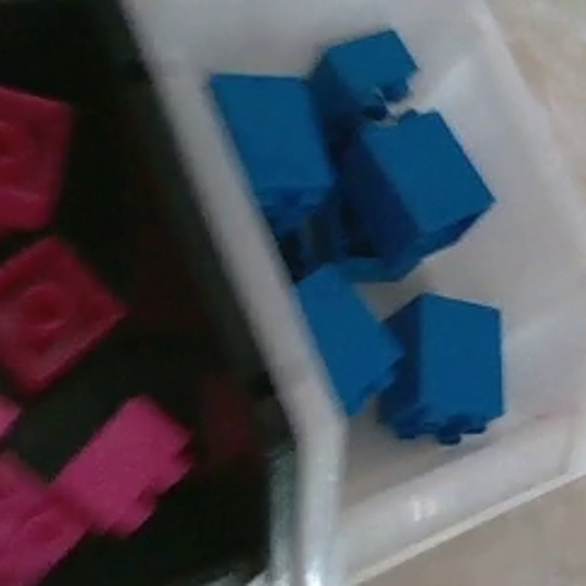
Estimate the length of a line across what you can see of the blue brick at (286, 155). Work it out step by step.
Physical size ~ 4.5 cm
Endpoints: (253, 75), (309, 211)
Apparent size = sqrt((309 - 253)**2 + (211 - 75)**2) = 147 px
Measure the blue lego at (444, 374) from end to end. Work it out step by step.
Physical size ~ 4.7 cm
Endpoints: (438, 439), (451, 300)
Apparent size = sqrt((451 - 438)**2 + (439 - 300)**2) = 140 px
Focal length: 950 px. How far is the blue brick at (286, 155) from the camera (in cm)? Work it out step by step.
Distance = focal length * physical size / apparent size = 950 * 4.5 / 147 = 29.1 cm
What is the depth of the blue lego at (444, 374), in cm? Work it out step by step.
Distance = focal length * physical size / apparent size = 950 * 4.7 / 140 = 31.9 cm
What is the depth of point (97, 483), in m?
0.250
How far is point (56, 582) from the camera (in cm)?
25.8
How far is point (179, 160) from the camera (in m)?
0.245
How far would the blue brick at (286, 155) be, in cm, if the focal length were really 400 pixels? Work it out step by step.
Distance = focal length * physical size / apparent size = 400 * 4.5 / 147 = 12.2 cm
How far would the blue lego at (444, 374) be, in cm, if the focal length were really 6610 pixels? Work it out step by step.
Distance = focal length * physical size / apparent size = 6610 * 4.7 / 140 = 221.9 cm
